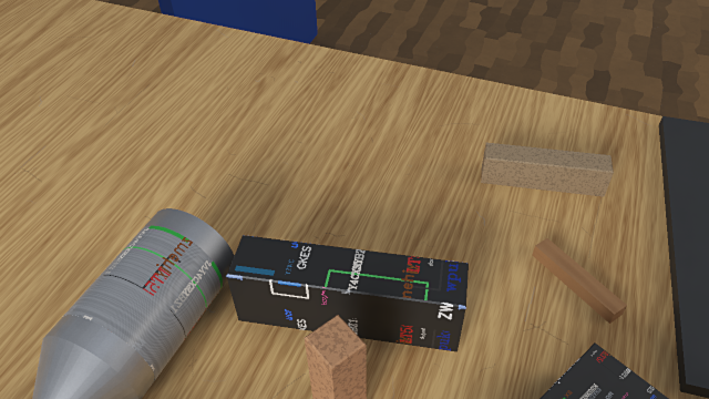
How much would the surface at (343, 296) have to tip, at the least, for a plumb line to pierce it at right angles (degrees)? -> 88°
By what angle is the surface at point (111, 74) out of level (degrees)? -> 0°
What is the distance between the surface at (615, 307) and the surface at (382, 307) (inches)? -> 5.6 inches
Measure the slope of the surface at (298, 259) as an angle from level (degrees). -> 0°
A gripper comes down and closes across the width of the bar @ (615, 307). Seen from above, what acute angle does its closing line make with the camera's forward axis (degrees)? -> 56°
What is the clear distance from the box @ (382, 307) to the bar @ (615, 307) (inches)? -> 2.6 inches
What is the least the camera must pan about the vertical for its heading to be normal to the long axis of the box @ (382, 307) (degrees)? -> 10°
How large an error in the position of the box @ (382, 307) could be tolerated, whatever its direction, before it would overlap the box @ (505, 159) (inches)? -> 4.5 inches
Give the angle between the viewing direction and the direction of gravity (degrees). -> 44°
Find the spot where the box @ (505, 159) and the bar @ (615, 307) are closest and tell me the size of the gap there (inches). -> 2.1 inches
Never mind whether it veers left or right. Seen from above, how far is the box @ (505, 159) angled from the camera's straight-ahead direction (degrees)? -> 78°
